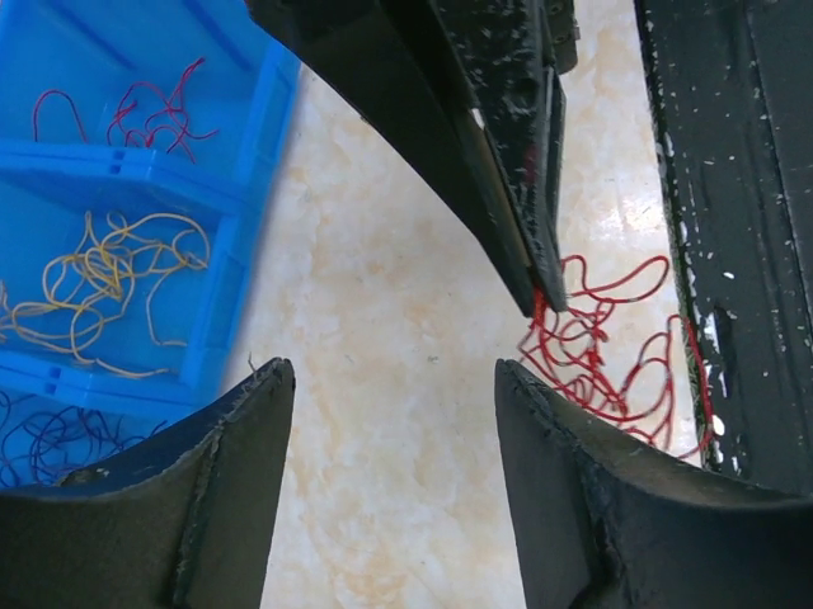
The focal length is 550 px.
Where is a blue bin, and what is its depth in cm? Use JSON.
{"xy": [14, 199], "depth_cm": 46.7}
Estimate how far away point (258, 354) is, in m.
0.439
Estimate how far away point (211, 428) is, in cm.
9.7
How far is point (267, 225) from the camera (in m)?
0.460
